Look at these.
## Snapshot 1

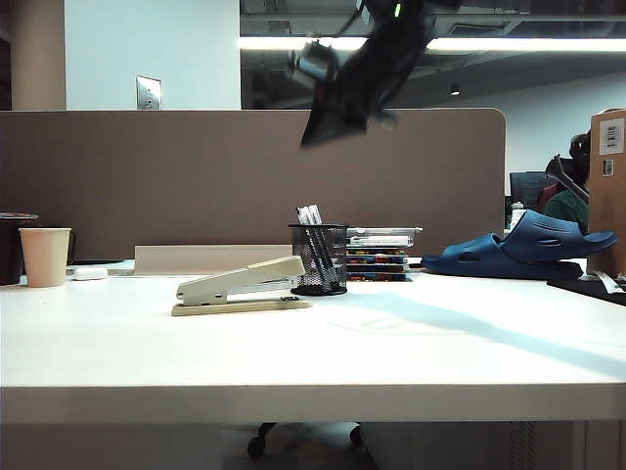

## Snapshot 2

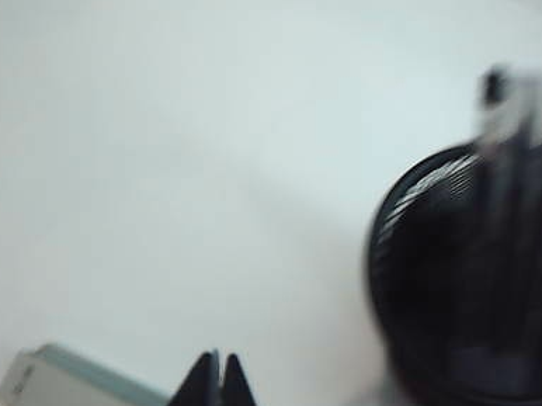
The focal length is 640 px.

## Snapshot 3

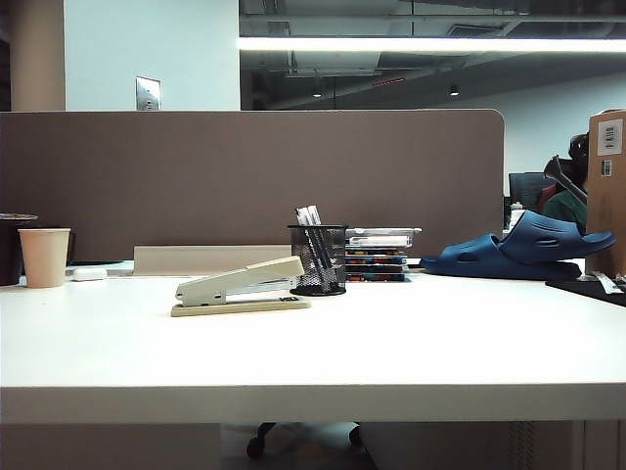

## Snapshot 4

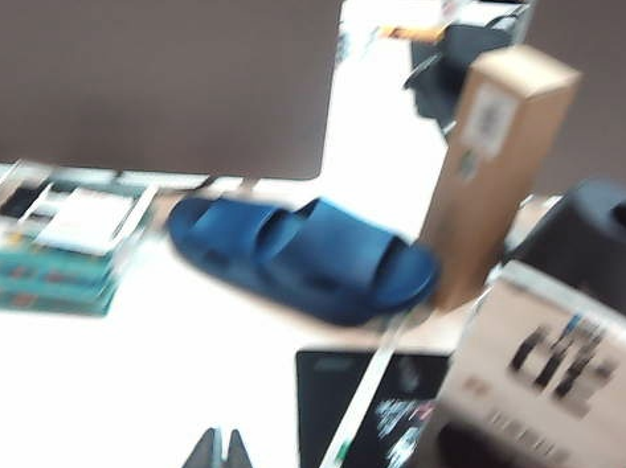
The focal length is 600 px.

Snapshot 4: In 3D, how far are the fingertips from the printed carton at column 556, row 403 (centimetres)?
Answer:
~36.4 centimetres
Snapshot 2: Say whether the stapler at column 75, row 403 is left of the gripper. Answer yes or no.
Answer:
Yes
